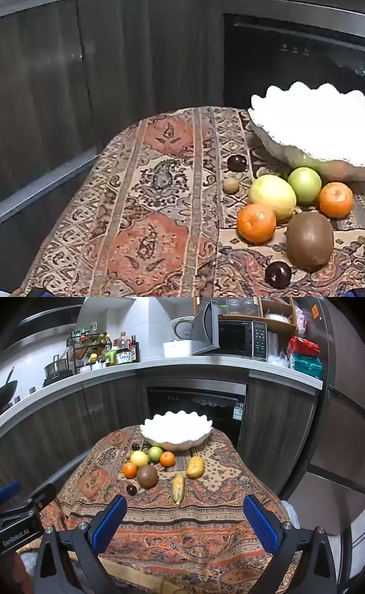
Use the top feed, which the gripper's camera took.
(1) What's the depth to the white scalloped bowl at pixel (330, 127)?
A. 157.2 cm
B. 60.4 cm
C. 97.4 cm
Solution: B
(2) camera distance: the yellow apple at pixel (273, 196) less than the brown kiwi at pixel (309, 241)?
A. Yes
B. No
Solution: B
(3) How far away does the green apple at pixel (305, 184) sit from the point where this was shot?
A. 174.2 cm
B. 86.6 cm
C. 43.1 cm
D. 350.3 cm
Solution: C
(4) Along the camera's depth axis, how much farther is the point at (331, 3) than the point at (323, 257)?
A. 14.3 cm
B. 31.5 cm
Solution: B
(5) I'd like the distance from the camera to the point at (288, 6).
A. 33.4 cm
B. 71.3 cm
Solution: B
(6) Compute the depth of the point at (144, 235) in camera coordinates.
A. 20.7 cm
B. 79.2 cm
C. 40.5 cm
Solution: C
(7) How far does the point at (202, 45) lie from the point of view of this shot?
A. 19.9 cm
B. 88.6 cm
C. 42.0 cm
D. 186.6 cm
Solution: B
